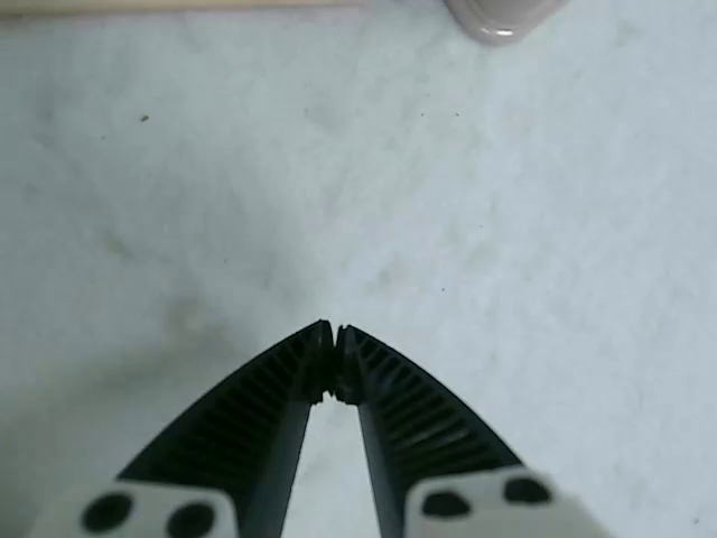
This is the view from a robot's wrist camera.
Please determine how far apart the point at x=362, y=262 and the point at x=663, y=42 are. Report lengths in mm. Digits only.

188

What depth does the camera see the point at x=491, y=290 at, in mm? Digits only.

200

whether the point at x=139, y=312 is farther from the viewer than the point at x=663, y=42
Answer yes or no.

No.

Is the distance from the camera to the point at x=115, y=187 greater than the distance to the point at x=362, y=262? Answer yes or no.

No.

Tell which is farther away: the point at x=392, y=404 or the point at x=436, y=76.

point at x=436, y=76

